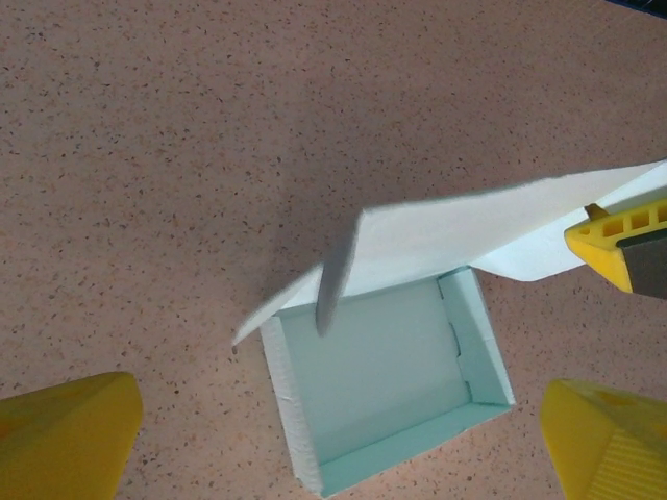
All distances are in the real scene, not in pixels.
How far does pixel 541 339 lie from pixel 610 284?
113mm

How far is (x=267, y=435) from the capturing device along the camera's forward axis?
255mm

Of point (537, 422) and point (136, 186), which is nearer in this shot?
point (136, 186)

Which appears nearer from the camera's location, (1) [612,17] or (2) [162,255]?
(2) [162,255]

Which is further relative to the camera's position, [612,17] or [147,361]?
[612,17]

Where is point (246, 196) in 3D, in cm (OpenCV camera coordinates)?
(-6.2, -3.8, 29.0)

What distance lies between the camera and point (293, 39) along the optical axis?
0.339 metres

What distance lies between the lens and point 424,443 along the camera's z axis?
26.1 cm

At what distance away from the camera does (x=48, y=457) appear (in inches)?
2.61

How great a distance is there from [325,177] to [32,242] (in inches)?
7.70

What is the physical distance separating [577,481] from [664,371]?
0.425 meters

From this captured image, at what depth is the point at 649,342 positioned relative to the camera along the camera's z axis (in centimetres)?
39.8

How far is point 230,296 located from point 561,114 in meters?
0.402

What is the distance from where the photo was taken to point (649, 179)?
0.183m

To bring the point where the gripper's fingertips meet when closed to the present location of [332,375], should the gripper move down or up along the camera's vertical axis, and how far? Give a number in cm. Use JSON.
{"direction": "down", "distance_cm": 5.2}

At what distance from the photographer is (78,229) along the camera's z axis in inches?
9.71

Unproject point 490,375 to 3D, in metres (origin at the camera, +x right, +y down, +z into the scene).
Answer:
(0.113, 0.091, 0.290)

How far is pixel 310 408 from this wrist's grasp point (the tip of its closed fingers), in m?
0.188

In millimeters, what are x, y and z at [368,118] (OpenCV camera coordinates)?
(30, -112, 345)

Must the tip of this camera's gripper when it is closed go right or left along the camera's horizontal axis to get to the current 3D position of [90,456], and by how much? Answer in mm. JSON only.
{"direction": "left", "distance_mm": 48}

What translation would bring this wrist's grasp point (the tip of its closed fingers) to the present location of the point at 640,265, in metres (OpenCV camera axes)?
(0.142, -0.027, 0.095)

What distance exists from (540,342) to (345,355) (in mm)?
184

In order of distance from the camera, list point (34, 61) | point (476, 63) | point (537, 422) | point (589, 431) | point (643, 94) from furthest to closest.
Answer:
point (643, 94), point (476, 63), point (537, 422), point (34, 61), point (589, 431)

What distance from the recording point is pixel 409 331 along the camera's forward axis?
306 millimetres

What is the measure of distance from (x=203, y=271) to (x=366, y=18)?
0.278 m

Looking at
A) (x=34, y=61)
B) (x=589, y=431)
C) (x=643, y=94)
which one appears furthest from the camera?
(x=643, y=94)

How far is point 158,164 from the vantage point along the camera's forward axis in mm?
274
